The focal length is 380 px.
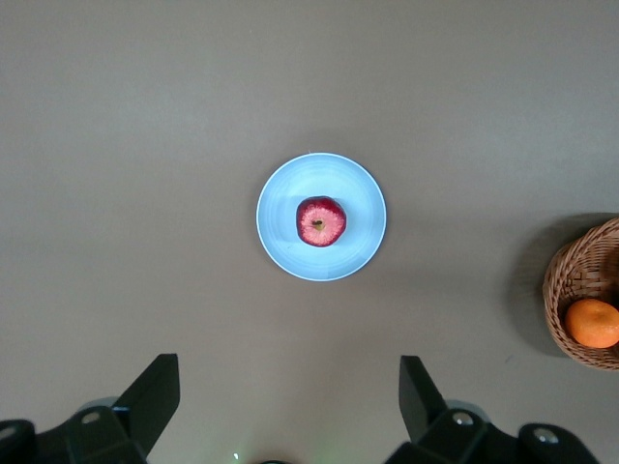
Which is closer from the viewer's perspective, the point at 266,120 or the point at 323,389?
the point at 266,120

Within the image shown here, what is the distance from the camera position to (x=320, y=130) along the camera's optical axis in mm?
573

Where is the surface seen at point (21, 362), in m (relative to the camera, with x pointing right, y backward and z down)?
(-0.518, -0.662, 0.224)

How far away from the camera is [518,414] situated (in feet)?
2.181

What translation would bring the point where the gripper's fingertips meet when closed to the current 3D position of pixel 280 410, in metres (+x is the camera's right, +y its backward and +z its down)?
(-0.048, -0.508, 0.252)

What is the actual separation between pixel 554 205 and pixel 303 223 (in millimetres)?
404

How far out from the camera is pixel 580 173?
0.579 m

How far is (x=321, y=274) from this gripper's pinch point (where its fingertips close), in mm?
436

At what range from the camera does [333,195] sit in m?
0.587

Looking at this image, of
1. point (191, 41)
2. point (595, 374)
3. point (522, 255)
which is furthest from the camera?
point (595, 374)

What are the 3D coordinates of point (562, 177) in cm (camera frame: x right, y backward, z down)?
(39.0, -58.1, -9.2)

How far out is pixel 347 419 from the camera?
0.674m

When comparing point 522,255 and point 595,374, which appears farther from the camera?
point 595,374

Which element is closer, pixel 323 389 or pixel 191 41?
pixel 191 41

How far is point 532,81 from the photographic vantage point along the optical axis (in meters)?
0.553

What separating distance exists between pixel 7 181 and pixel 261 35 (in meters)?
0.467

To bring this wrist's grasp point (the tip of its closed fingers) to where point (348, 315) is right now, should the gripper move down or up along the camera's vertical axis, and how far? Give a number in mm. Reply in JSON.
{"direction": "down", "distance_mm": 72}

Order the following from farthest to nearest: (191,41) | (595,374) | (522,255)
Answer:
(595,374), (522,255), (191,41)

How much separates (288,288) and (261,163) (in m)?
0.208

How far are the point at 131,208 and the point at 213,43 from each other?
0.940 feet

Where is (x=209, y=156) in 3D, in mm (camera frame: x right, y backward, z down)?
(-161, -584, -125)

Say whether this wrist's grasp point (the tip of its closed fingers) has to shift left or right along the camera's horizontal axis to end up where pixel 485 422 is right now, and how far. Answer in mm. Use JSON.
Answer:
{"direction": "right", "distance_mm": 59}

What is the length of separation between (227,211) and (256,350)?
0.808ft

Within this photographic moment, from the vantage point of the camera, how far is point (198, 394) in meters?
0.670

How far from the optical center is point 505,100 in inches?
22.01

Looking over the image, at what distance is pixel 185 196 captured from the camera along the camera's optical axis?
0.597 meters

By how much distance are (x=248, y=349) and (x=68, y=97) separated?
19.43 inches
